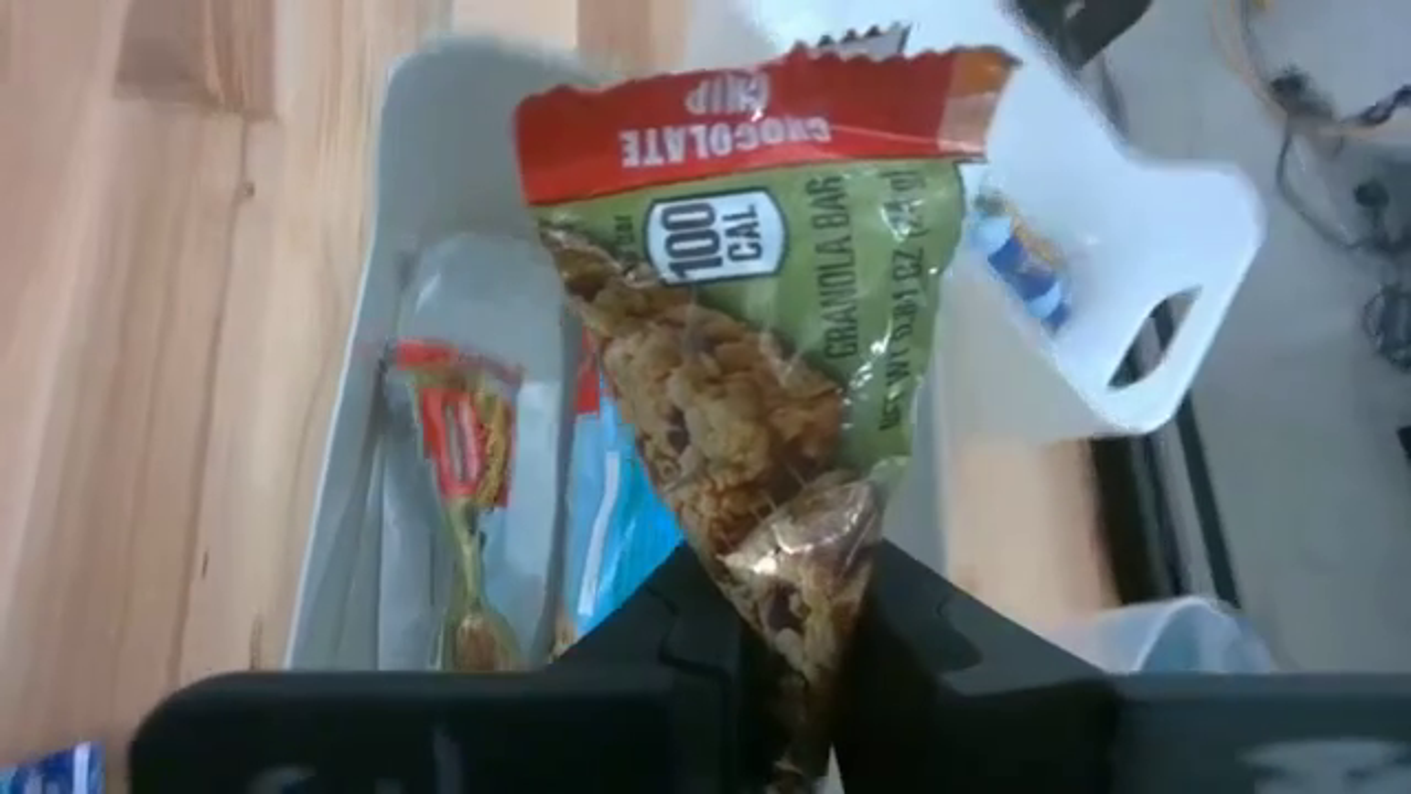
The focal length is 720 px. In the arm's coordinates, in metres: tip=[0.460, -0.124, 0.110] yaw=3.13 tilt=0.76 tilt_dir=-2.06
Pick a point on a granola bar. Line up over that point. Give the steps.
Granola bar: at (739, 331)
Spot straight below the gripper: (606, 564)
Offset right in the picture: about -0.024 m (measured in the arm's xy plane; from this camera angle, the point appears right of the landing spot)
Offset up in the picture: about 0.014 m
Picture right, in the arm's axes = (cos(yaw), sin(yaw)) = (cos(3.13), sin(3.13)) = (-1.000, 0.012)
Picture up, in the arm's axes = (-sin(yaw), cos(yaw)) = (-0.012, -1.000)
Move = offset right * picture right + offset up * picture up = -0.024 * (-1.000, 0.012) + 0.014 * (-0.012, -1.000) = (0.024, -0.014) m
Goal = tip + move = (0.460, -0.124) + (0.024, -0.014) = (0.484, -0.138) m
Distance to move = sqrt(0.024^2 + (-0.014)^2) = 0.028 m
Lined up before the move (within 0.02 m)? 0.028 >= 0.02, so no
